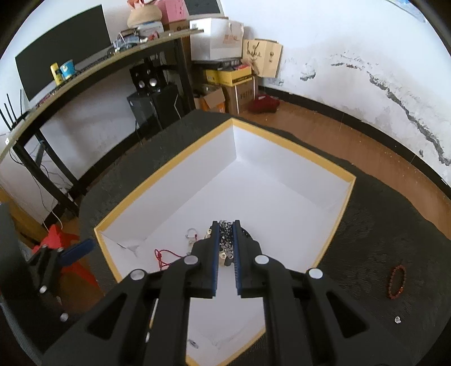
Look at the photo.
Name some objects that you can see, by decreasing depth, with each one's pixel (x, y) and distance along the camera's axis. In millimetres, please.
- cardboard box: [237, 96]; 1211 mm
- cardboard box: [214, 100]; 1085 mm
- cardboard box: [263, 55]; 1075 mm
- black speaker: [143, 109]; 949 mm
- black speaker: [167, 102]; 926 mm
- black speaker: [147, 80]; 809 mm
- white box: [292, 200]; 304 mm
- red cord bracelet: [157, 253]; 270 mm

